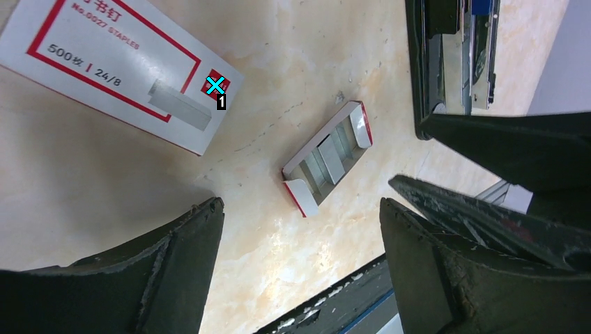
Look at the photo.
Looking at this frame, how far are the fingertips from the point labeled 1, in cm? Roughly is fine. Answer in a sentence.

The point labeled 1 sits 7 cm from the gripper's fingertips.

